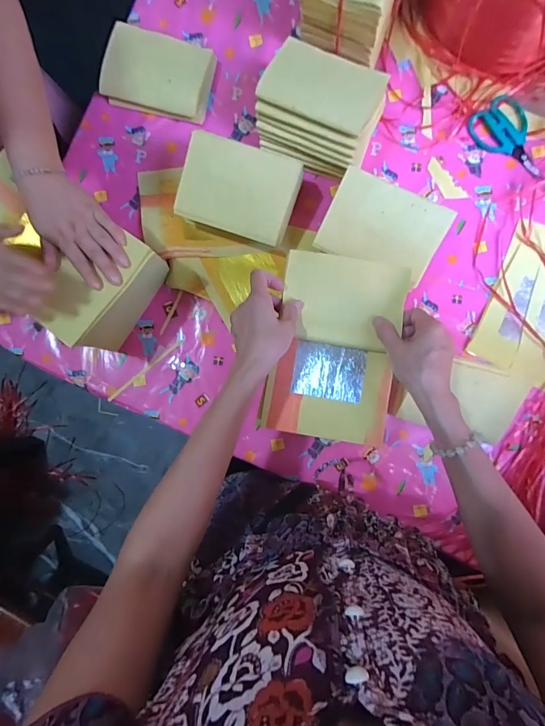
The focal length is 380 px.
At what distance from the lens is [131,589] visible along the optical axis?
30.8cm

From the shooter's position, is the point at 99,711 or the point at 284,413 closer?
the point at 99,711

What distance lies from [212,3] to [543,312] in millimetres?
742

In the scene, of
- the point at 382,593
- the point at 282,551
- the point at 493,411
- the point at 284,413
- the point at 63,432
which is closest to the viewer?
the point at 382,593

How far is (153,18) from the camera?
634 mm

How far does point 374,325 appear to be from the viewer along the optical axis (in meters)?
0.487

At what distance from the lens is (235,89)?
637mm

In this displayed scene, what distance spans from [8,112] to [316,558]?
0.580m

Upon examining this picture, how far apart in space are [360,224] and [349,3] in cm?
29.6

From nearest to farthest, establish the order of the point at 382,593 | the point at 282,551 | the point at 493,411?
the point at 382,593, the point at 282,551, the point at 493,411

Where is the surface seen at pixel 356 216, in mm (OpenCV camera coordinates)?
(118, -208, 541)

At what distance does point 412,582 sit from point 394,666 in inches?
3.56

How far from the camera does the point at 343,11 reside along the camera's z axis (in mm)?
536

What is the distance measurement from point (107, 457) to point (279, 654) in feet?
4.357

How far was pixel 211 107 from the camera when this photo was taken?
63.6 centimetres

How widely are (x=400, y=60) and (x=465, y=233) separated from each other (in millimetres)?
302

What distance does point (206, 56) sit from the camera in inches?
23.33

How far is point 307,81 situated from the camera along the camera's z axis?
0.545 m

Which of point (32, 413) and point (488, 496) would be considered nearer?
point (488, 496)

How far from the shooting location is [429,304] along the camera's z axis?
0.622 m

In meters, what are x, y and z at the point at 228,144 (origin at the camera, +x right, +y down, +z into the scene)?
(-0.064, -0.317, 0.554)

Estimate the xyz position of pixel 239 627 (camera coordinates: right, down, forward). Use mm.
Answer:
(-20, 162, 234)

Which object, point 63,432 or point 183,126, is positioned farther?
point 63,432
